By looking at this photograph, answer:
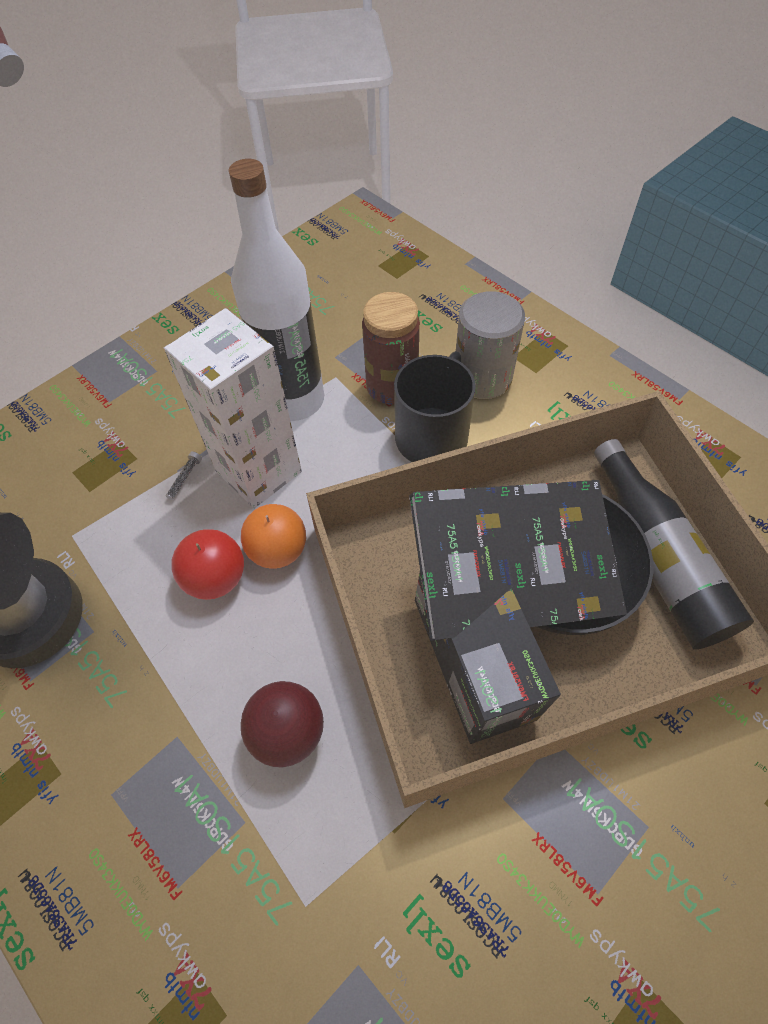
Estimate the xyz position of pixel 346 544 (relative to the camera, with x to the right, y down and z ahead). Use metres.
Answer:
(-0.041, 0.035, 0.732)

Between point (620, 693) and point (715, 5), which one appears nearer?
point (620, 693)

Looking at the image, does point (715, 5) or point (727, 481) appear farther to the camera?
point (715, 5)

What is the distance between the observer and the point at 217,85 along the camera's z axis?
274.7 cm

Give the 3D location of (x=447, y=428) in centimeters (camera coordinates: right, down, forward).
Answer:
(6.8, -9.0, 72.5)

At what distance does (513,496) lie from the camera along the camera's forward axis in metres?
0.62

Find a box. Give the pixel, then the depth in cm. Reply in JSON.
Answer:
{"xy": [494, 670], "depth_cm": 56.0}

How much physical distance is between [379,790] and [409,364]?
1.430ft

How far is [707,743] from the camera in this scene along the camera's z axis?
0.62 meters

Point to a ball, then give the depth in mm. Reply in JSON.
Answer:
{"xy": [281, 724], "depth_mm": 569}

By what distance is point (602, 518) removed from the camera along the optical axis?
25.20 inches

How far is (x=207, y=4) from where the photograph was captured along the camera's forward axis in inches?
122.13

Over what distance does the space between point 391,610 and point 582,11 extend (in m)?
3.37

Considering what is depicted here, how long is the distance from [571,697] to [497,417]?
34.3 centimetres

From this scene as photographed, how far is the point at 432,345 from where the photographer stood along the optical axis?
88.3 centimetres

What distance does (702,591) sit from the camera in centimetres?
63.3

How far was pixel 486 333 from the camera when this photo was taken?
0.74 m

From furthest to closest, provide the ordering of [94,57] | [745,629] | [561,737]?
[94,57] > [745,629] > [561,737]

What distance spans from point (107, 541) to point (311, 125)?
2382 millimetres
